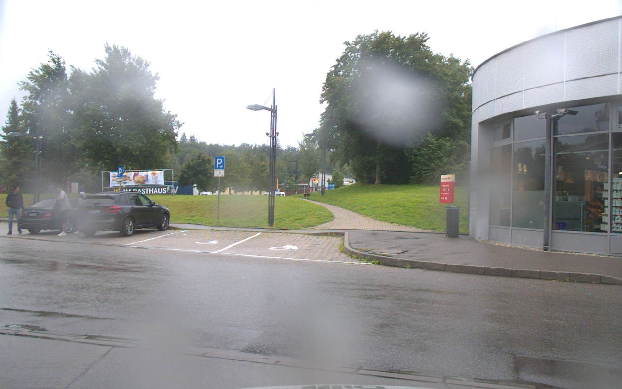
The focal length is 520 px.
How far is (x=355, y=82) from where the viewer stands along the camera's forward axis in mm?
42211

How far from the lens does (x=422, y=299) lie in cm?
782

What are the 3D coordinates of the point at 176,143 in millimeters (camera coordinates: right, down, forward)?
(-14706, -4801, 55134)

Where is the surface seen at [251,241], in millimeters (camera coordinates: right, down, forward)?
(-2192, 1597, 17692)

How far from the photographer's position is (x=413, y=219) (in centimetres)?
2583

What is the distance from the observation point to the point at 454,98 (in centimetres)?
4232

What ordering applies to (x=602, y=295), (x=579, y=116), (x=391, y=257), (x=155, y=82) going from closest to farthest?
(x=602, y=295) → (x=391, y=257) → (x=579, y=116) → (x=155, y=82)

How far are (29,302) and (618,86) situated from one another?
12.8 metres

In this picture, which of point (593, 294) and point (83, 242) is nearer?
point (593, 294)

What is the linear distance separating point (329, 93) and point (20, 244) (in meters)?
27.4

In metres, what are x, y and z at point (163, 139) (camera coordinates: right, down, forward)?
(-18.28, -5.89, 62.68)

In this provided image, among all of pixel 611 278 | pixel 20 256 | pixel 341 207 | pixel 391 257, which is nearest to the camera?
pixel 611 278

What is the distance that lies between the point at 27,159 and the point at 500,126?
4477 cm

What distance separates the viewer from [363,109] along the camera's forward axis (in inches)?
1878

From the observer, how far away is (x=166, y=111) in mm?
55984

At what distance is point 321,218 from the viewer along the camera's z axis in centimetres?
2500

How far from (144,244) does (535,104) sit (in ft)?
40.6

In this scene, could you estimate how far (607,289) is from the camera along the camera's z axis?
8.76 meters

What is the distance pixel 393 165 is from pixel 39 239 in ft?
120

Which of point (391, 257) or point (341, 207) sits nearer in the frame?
point (391, 257)

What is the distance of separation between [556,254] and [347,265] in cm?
498

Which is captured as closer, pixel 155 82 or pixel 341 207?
pixel 341 207

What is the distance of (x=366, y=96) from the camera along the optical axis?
135ft
